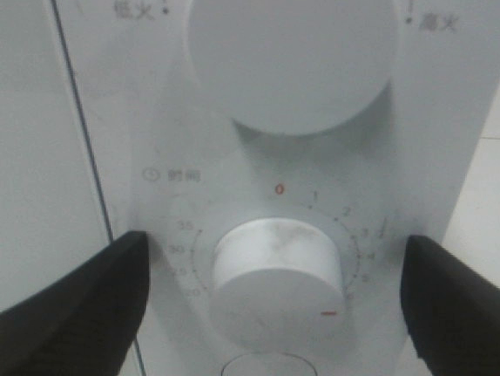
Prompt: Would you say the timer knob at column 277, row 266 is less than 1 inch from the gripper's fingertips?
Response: Yep.

